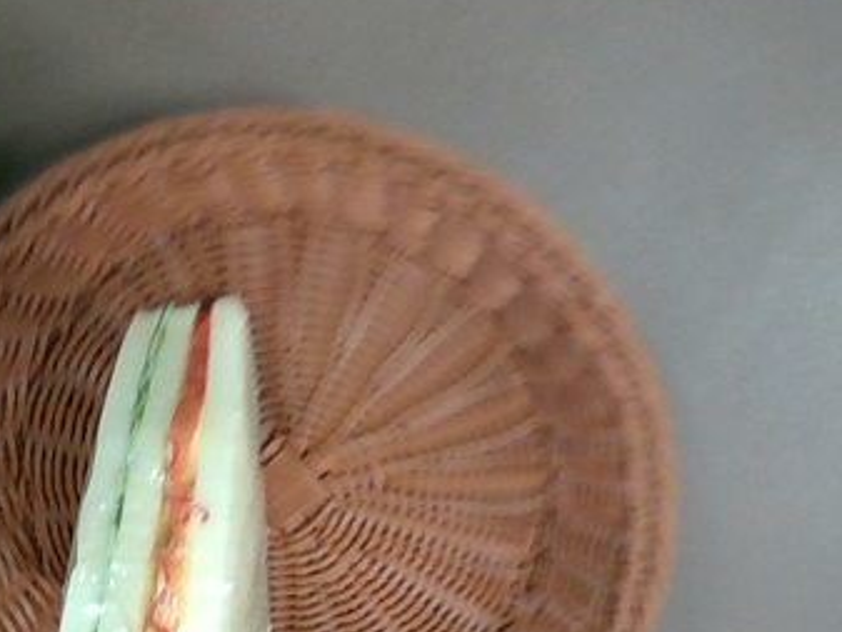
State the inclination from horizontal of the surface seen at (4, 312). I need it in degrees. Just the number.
61
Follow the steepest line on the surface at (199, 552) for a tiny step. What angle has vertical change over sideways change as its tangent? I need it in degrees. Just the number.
46
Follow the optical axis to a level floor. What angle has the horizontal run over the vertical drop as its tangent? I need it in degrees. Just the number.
8
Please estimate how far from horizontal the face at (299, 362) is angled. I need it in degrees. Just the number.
4
